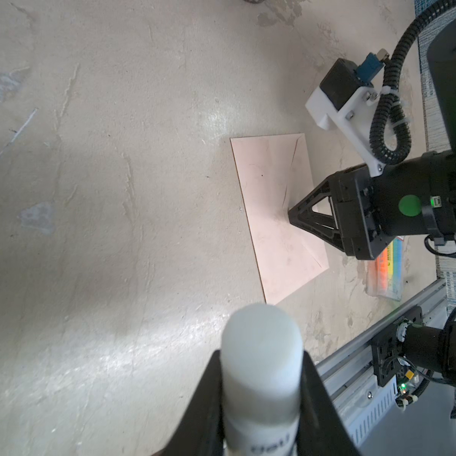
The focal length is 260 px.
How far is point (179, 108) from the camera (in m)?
0.210
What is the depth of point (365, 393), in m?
0.370
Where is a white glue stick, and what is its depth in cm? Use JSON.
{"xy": [262, 347], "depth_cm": 6.8}
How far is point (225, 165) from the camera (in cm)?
23.6
